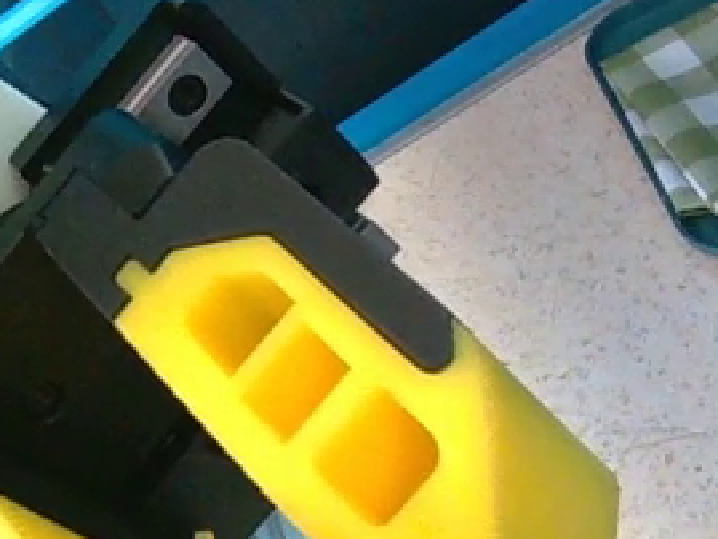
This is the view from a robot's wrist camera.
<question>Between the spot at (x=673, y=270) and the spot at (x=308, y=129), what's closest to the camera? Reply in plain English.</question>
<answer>I'd say the spot at (x=308, y=129).</answer>
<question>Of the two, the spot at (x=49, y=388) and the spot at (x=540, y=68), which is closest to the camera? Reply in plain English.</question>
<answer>The spot at (x=49, y=388) is the nearer one.</answer>
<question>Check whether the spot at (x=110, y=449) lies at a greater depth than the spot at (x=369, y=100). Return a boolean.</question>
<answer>False</answer>
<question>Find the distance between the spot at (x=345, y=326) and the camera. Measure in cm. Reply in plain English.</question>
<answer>About 10.9 cm from the camera.</answer>
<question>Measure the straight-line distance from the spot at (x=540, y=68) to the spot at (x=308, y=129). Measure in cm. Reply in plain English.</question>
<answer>Around 58.7 cm.</answer>
